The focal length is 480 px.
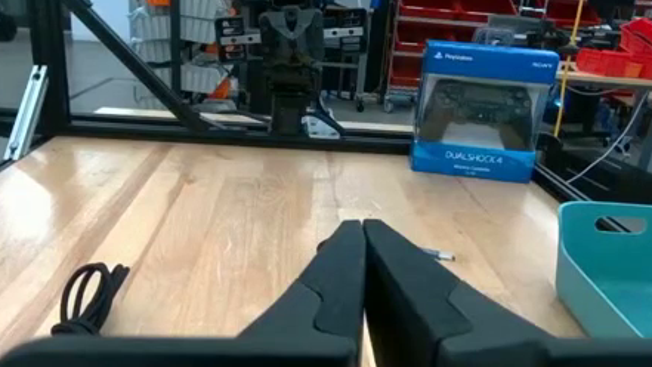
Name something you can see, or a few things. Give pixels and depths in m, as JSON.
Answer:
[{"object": "blue controller box", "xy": [488, 110], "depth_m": 0.658}]

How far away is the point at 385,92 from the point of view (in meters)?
3.919

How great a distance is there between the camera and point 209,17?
7.780 feet

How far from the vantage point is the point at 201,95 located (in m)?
2.563

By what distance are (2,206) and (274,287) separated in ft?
1.033

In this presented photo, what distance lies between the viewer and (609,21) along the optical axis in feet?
11.570

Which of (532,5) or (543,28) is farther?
(532,5)

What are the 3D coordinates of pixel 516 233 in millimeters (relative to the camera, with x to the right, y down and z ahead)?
(210, 54, 539)

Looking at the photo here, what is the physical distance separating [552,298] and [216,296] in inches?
11.33

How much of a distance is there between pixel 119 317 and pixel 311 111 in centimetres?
49.2

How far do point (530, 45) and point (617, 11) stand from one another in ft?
5.270

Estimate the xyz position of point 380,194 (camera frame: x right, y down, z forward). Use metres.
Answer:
(0.068, 0.013, 0.604)

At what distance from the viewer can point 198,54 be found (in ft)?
8.169

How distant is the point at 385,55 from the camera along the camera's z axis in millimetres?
3810

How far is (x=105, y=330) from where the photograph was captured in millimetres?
340

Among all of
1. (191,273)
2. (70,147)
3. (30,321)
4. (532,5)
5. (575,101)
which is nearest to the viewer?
(30,321)

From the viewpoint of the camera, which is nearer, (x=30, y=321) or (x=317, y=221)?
(x=30, y=321)

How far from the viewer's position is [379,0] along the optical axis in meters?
3.621
